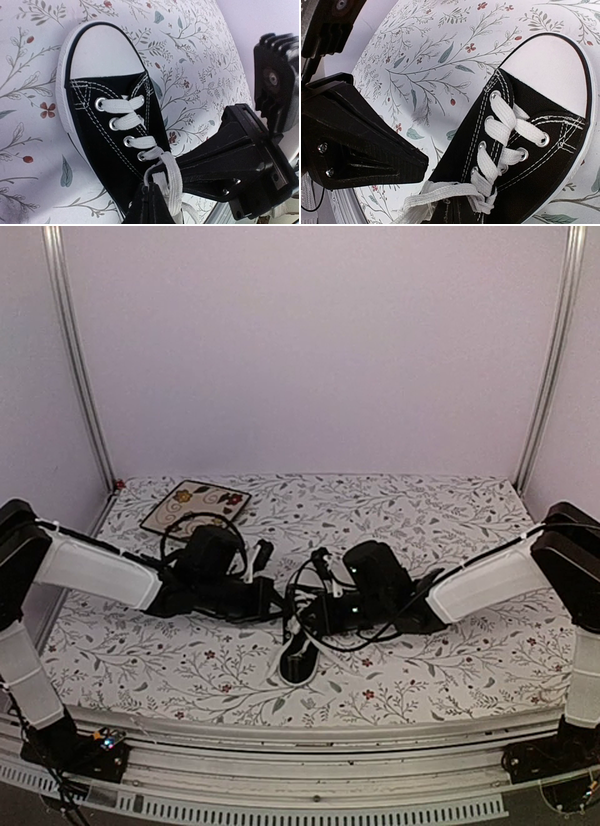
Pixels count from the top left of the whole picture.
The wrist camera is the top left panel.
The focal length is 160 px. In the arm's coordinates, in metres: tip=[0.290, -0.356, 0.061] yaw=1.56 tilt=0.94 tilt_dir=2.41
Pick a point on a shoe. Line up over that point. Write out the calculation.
Shoe: pixel (107, 121)
Going straight down, the gripper lands at: (126, 182)
Gap right in the image ≈ -0.019 m
Gap up in the image ≈ 0.045 m
Image right, in the arm's axes = (cos(yaw), sin(yaw)) = (cos(1.56), sin(1.56)) = (0.011, 1.000)
Image up, in the arm's axes = (-sin(yaw), cos(yaw)) = (-1.000, 0.011)
Move = gap right × image right + gap up × image up = -0.019 × (0.011, 1.000) + 0.045 × (-1.000, 0.011) = (-0.045, -0.019) m
Goal = tip + move = (0.290, -0.356) + (-0.045, -0.019) = (0.245, -0.375) m
Length of the move = √((-0.045)² + (-0.019)²) = 0.049 m
Lined up before moving (within 0.02 m)? 0.049 ≥ 0.02, so no
